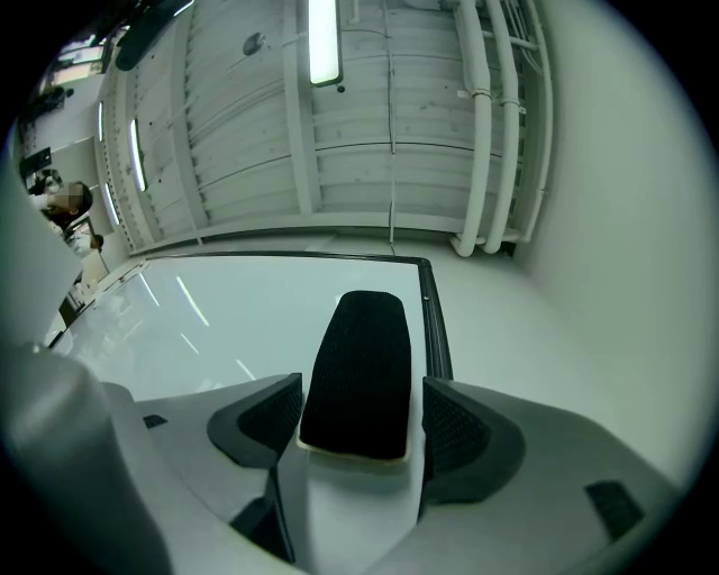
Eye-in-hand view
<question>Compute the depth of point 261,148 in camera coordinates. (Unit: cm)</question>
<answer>116.8 cm</answer>
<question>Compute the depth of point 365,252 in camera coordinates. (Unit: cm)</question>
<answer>113.8 cm</answer>
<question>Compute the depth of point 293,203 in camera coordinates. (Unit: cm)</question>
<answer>142.8 cm</answer>
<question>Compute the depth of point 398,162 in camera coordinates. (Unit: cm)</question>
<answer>109.5 cm</answer>
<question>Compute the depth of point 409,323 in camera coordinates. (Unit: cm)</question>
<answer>16.2 cm</answer>
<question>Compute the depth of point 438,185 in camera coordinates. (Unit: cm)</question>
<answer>112.7 cm</answer>
